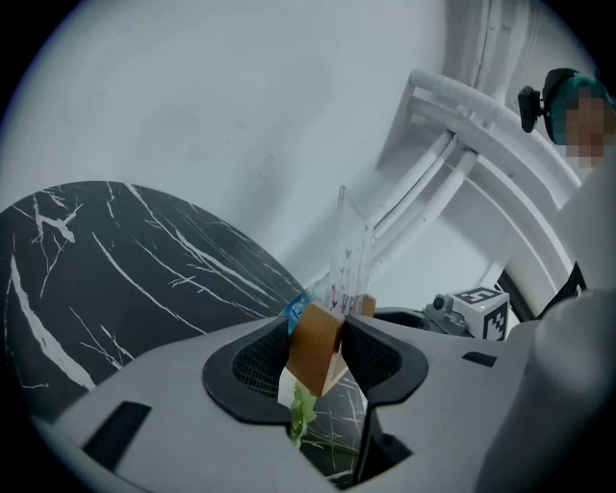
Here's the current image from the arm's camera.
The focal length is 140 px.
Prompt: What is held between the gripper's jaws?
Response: The gripper is holding an object with an orange-brown, block-like part and a clear, transparent part.

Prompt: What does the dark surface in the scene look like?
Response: It is a rounded black surface with white marble-like veins.

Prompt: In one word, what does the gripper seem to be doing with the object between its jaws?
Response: Grasping

Prompt: Depth estimate for the spot at pixel (207, 195), please. No need to be exact. Say it as you would aloud.
Response: Four hundred seven millimetres

